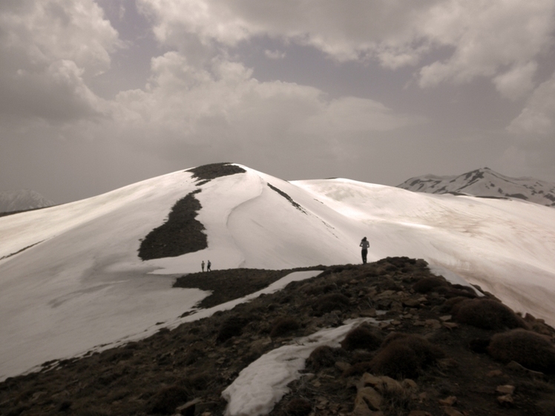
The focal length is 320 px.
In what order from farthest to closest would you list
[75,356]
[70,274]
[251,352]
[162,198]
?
1. [162,198]
2. [70,274]
3. [75,356]
4. [251,352]

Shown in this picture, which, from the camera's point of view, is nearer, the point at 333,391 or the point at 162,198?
the point at 333,391

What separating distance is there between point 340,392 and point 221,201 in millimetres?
49782

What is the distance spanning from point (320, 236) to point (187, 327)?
3658 cm

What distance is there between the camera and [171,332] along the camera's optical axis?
16859 millimetres

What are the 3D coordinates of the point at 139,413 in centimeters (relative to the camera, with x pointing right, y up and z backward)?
(-377, -564, -889)

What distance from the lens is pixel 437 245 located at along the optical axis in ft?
231

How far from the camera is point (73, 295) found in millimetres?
27453

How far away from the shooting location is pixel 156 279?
2847cm

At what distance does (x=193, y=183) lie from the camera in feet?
220

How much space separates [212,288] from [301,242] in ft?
77.0

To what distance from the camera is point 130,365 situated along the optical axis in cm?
1361

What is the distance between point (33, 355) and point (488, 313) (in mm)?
23238

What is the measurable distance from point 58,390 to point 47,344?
29.2ft

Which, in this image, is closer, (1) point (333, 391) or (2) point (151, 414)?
(1) point (333, 391)

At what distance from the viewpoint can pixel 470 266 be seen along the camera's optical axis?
59.3 meters

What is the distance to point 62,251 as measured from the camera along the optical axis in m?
38.9

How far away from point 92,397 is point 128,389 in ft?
4.82

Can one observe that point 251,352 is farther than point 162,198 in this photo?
No

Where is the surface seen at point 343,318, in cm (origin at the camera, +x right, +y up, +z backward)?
(238, -401, -1177)

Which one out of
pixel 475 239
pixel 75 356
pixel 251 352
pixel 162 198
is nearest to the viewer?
pixel 251 352

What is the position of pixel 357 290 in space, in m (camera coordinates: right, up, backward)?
(3.53, -3.65, -14.36)

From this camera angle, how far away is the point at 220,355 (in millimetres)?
11578
